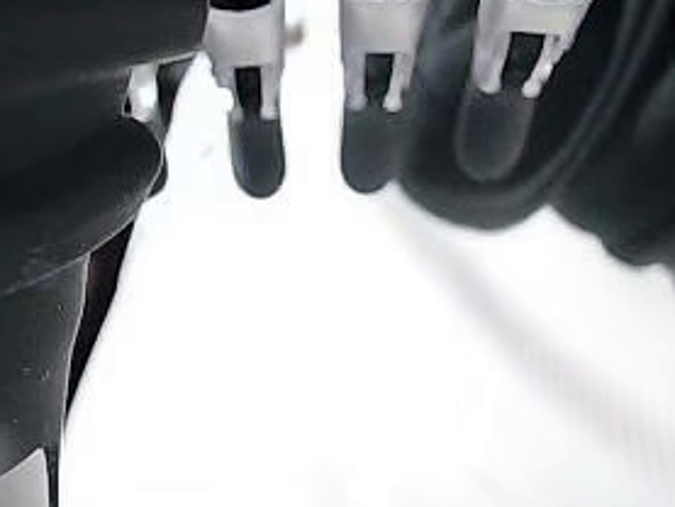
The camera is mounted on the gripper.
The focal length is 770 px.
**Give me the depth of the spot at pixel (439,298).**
35.2 centimeters

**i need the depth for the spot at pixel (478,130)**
15.8 centimeters

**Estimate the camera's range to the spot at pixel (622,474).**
26.6 centimeters

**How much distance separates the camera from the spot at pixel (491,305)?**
32.4 centimeters

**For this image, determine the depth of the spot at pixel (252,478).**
44.3 centimeters

